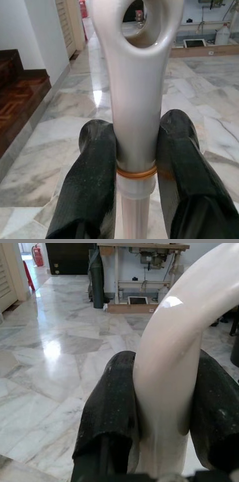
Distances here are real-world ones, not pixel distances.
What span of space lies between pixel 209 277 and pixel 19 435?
1.106 meters

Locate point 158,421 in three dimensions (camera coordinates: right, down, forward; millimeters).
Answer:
(13, 20, 67)

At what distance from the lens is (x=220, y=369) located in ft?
0.243

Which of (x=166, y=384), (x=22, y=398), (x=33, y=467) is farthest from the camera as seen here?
(x=22, y=398)

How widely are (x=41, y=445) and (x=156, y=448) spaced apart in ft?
3.277

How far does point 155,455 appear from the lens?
77 mm

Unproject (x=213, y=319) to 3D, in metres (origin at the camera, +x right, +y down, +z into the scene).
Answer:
(0.036, -0.016, 0.074)

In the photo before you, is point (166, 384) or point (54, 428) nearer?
point (166, 384)

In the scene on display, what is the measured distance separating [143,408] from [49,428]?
1056 mm

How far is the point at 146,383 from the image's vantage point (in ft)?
0.198

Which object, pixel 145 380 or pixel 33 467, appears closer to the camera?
pixel 145 380

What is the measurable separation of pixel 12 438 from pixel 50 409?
0.212 meters

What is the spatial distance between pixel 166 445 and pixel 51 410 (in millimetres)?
1119

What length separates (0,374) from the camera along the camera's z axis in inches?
54.09

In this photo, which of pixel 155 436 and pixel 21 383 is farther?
pixel 21 383

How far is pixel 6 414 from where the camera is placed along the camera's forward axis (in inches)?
43.09

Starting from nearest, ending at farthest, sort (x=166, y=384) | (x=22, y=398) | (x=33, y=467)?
1. (x=166, y=384)
2. (x=33, y=467)
3. (x=22, y=398)

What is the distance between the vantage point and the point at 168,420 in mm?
68

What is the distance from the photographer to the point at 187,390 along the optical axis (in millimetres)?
61

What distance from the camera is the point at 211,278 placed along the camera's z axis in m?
0.074

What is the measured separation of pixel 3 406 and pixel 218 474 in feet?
4.162

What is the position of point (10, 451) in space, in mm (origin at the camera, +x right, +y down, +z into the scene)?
(-474, 389, 924)

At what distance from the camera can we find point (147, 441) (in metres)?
0.073
